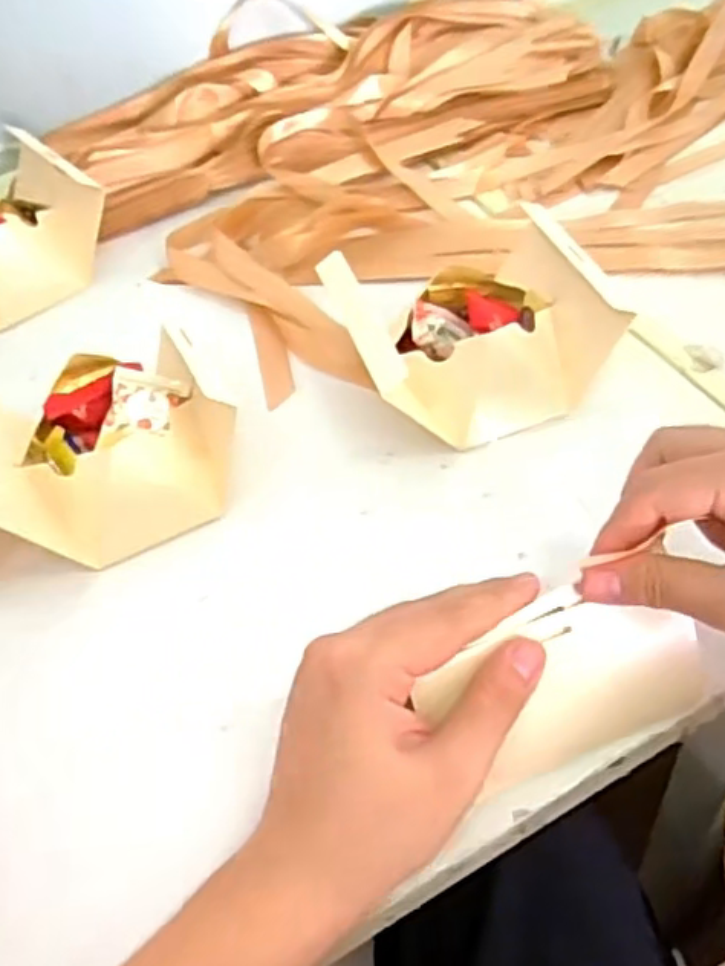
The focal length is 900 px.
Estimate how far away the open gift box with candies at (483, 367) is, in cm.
54.4
